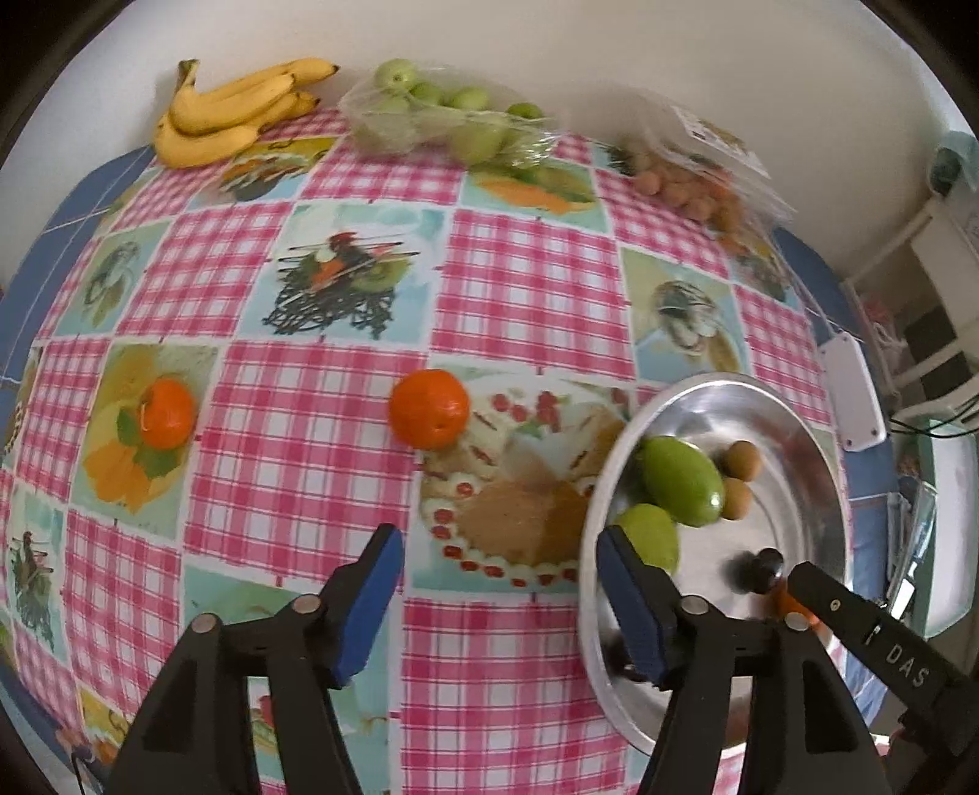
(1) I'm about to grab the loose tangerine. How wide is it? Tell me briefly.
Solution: Maybe 1.4 inches.
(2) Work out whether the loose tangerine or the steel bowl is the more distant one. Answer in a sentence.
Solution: The steel bowl, it's more distant.
